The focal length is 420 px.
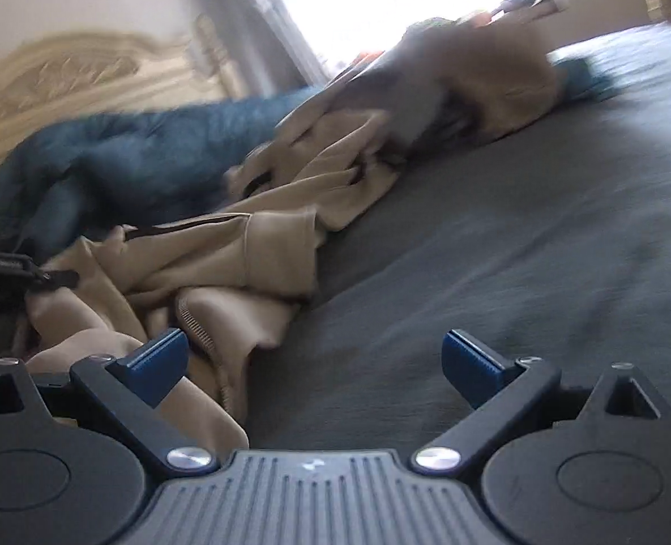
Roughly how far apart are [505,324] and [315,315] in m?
0.17

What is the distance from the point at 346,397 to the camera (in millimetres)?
258

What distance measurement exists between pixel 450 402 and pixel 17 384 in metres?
0.20

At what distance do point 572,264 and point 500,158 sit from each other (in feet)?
1.01

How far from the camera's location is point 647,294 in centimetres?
20.2

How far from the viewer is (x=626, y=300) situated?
208 mm

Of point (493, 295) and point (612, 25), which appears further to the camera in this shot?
point (612, 25)

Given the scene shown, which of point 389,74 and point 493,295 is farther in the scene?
point 389,74

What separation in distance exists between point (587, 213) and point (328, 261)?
0.909 ft

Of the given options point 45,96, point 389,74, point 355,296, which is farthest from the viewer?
point 45,96

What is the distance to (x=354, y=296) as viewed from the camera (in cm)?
37.2

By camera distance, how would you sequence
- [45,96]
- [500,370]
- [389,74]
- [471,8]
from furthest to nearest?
[471,8] > [45,96] > [389,74] > [500,370]

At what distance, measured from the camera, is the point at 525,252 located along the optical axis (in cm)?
30.7

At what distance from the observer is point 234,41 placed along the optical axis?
2343 millimetres

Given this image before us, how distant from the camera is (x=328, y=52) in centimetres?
256.2

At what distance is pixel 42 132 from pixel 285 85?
1655 mm

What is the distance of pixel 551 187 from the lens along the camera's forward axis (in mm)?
385

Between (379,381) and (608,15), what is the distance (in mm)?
2393

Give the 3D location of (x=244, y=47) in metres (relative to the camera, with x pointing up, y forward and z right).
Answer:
(1.414, 2.356, -0.563)

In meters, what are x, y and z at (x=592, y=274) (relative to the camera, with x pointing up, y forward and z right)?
(-0.004, 0.243, 0.170)

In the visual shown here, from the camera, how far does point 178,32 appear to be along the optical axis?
1958 millimetres

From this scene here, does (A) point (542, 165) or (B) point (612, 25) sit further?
(B) point (612, 25)

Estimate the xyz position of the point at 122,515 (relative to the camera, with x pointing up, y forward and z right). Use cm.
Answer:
(-3.4, 4.6, -2.9)
